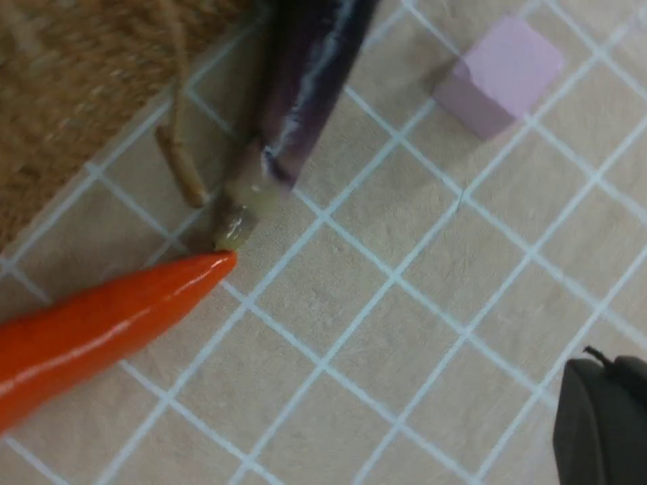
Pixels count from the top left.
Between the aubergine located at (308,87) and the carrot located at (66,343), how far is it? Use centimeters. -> 12.3
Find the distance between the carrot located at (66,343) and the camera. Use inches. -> 8.4
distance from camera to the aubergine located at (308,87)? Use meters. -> 0.224
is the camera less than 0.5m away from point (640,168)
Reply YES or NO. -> YES
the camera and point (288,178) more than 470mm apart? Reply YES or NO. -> NO
